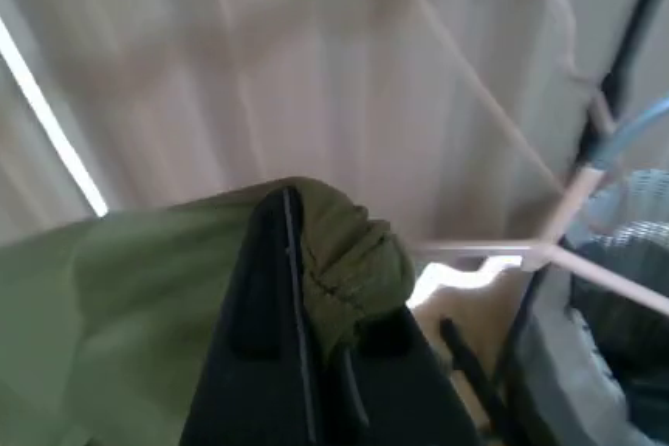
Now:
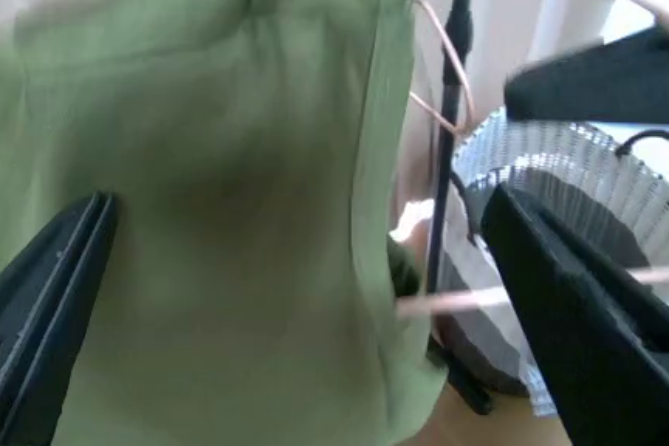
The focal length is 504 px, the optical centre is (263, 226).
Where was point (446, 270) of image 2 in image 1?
[531, 334]
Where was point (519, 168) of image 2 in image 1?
[639, 240]
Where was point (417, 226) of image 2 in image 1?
[503, 273]
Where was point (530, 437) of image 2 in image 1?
out of view
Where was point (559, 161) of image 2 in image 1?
out of view
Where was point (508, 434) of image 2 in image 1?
out of view
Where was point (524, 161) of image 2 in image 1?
[646, 235]
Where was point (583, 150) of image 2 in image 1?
out of view
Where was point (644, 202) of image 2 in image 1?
out of view
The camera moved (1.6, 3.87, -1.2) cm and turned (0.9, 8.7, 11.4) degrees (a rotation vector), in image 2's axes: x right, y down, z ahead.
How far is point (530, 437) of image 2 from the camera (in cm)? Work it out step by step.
In image 1: out of view, so can't triangulate
Depth ≈ 98.9 cm
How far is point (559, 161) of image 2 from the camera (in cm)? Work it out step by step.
In image 1: out of view, so can't triangulate
Depth ≈ 97.9 cm
